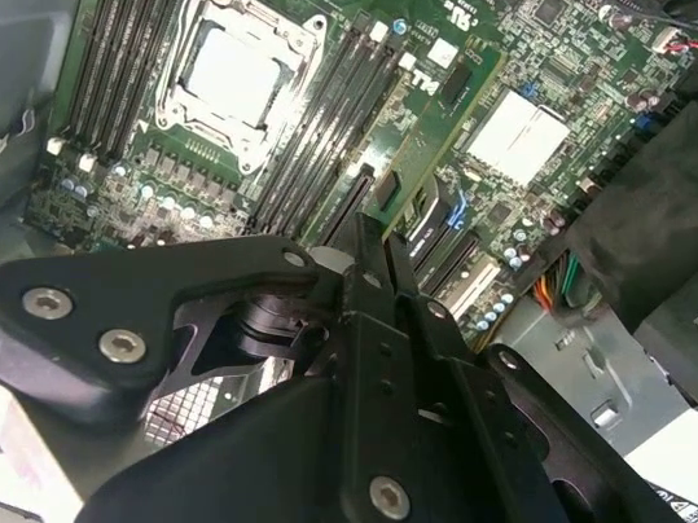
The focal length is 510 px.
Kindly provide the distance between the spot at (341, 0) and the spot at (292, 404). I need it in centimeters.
Roughly 25.4 centimeters.
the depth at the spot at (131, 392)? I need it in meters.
Roughly 0.066 meters.
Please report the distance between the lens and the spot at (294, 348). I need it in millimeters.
Roughly 112 millimeters.
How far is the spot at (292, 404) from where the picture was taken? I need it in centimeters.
Roughly 7.9 centimeters.
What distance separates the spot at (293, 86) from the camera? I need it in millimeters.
Roughly 294 millimeters.
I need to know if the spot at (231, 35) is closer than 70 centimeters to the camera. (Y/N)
Y.
